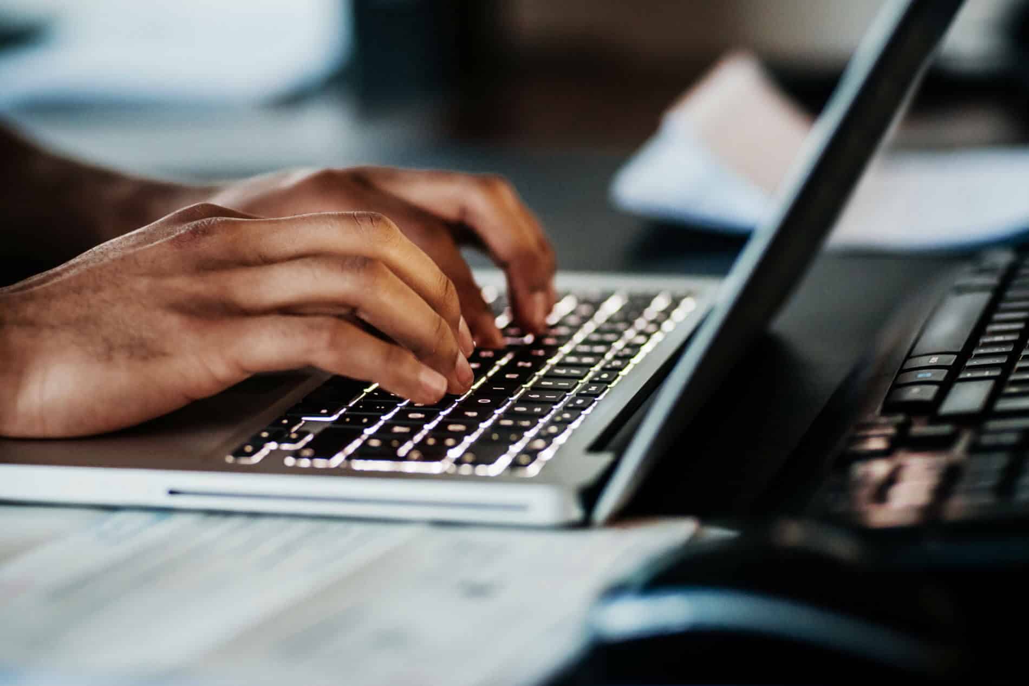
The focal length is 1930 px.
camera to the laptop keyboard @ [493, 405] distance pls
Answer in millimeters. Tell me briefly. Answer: Roughly 750 mm from the viewpoint.
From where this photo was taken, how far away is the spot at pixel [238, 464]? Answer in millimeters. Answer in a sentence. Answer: That's 693 mm.
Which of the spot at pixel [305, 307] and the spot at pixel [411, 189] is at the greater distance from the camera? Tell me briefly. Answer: The spot at pixel [411, 189], by depth.
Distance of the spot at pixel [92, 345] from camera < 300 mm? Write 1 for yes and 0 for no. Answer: 0
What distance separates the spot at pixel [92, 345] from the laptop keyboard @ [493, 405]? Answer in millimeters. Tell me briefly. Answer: 154 mm
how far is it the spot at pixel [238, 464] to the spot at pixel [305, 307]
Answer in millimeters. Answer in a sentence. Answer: My estimate is 71 mm.
